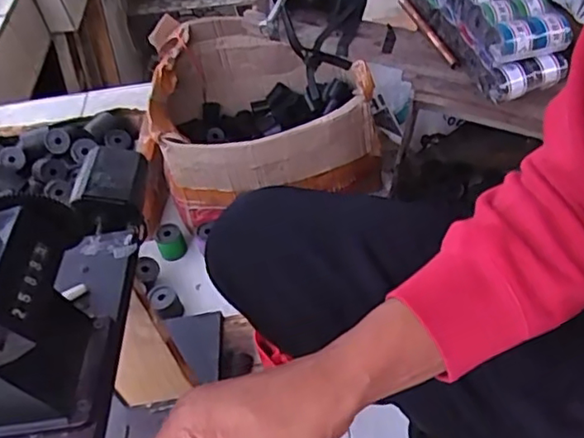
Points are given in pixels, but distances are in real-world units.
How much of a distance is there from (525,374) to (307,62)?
55.6 cm

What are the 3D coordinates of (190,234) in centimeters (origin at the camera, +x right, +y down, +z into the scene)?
(-17.6, 2.5, 107.8)

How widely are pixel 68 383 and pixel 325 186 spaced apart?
59.8 cm

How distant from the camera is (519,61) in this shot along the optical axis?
68.1 centimetres

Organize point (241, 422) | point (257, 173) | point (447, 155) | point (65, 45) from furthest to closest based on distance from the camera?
point (65, 45) > point (447, 155) > point (257, 173) > point (241, 422)

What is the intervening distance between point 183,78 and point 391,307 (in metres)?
0.788

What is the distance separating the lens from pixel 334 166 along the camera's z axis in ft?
3.178

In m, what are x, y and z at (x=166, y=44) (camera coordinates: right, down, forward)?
(-0.221, -0.313, 1.065)

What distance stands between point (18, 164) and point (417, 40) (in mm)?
735

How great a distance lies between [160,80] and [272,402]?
0.767 m

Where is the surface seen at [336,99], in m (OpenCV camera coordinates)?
(0.085, -0.225, 1.092)

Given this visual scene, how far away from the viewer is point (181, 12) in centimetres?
248.2

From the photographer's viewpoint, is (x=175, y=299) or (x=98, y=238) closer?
(x=98, y=238)

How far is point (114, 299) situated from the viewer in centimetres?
52.9

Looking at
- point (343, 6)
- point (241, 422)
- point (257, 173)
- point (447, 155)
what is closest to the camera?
point (241, 422)

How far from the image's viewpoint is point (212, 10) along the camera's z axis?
248.3cm

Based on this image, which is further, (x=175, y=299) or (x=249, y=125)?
(x=249, y=125)

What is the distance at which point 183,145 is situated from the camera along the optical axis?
0.887 m

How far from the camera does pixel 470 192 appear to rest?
0.994 metres

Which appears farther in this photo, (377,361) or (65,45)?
(65,45)

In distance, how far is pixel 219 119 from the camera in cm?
115.8

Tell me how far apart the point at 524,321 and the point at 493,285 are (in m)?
0.038

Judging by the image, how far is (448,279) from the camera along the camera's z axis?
40.2 centimetres
